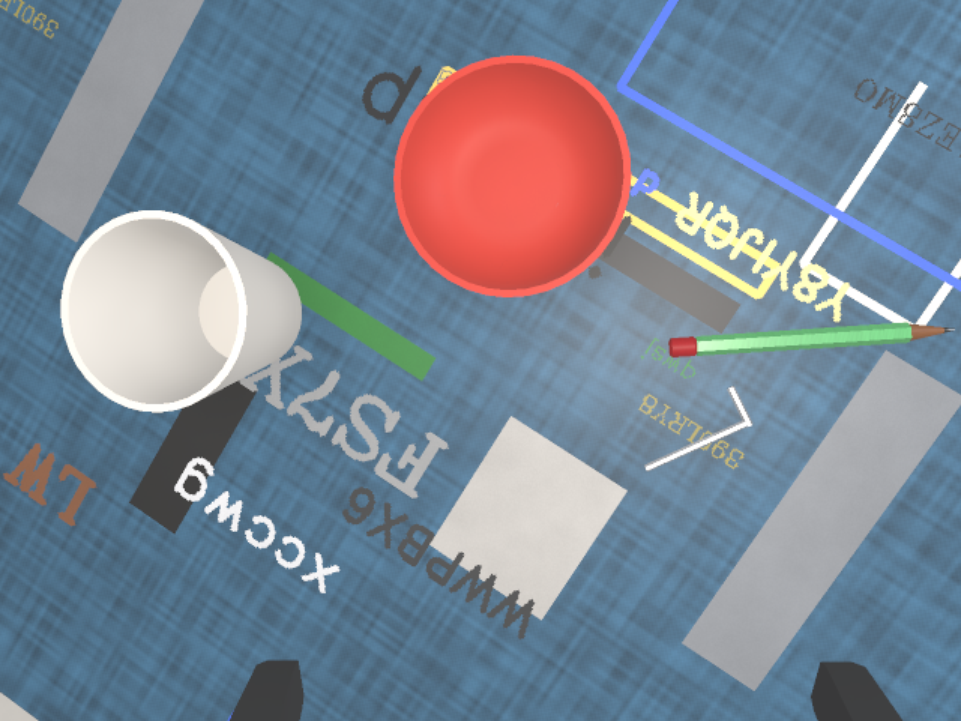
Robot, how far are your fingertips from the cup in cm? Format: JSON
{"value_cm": 28.7}
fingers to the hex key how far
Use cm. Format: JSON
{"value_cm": 23.7}
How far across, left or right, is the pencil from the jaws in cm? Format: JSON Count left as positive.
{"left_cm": -11.8}
